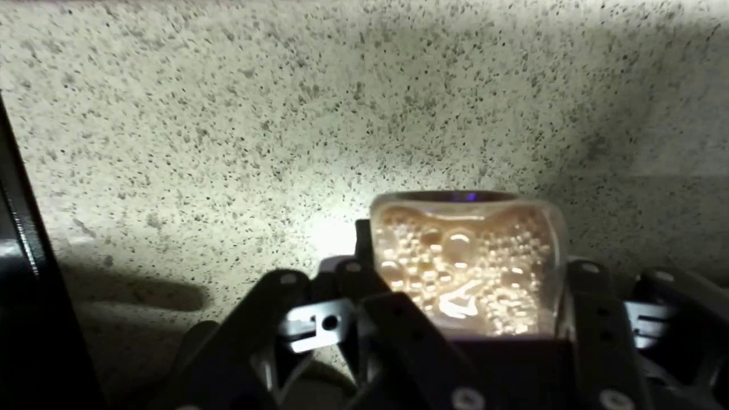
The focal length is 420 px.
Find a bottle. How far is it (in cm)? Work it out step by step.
Pixel: (461, 256)
Edge pixels: (375, 266), (565, 265)
Size in pixels = sqrt((565 - 375)**2 + (266 - 265)**2) = 190 px
Physical size ~ 5.9 cm
Depth = focal length * physical size / size in pixels = 420 * 5.9 / 190 = 13.0 cm
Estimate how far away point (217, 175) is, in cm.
32.7
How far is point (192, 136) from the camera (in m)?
0.315
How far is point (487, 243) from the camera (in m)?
0.133
